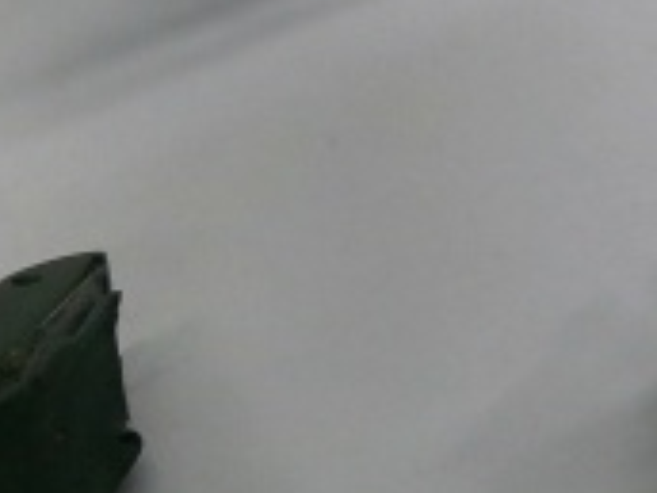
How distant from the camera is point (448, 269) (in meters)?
0.11

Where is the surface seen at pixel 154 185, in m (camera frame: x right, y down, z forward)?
(-0.025, -0.009, 0.121)

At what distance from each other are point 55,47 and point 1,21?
1.1cm

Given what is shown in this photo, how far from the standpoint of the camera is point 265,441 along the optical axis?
0.333 feet

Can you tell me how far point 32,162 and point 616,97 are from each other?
8.8 cm

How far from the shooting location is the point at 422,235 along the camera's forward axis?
0.12 metres

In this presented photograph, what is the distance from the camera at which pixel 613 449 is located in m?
0.10

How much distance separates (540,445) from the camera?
100 millimetres

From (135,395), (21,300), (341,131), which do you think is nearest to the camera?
(21,300)

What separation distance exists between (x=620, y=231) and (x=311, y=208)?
4.4 cm

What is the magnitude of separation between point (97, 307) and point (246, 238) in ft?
0.11

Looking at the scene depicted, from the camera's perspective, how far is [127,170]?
0.404 ft

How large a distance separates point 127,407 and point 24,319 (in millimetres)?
29

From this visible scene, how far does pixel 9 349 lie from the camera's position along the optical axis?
7.3cm

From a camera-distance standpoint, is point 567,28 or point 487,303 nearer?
point 487,303

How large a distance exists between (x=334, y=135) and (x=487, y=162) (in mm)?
23

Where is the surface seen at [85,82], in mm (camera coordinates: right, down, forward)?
(-37, -25, 132)

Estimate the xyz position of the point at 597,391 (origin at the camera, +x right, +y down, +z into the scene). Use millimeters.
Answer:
(34, 19, 103)

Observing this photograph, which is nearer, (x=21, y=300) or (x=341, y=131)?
(x=21, y=300)

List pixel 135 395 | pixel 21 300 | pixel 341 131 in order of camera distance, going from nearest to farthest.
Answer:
pixel 21 300 < pixel 135 395 < pixel 341 131

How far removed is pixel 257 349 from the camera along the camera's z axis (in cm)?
10.8

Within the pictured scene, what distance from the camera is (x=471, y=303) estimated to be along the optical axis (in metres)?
0.11

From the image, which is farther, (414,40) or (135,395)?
(414,40)
